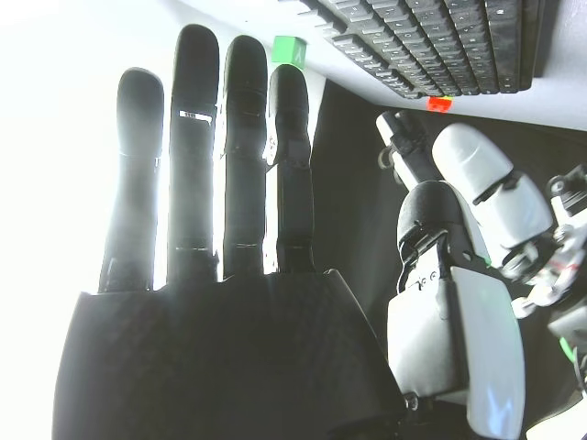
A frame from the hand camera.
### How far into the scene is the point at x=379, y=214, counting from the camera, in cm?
72.5

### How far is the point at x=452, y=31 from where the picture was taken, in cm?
18.8

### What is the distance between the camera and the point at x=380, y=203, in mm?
720

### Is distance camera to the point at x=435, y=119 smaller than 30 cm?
No

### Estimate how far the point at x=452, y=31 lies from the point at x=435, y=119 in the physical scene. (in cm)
46.0

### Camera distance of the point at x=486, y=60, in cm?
22.4

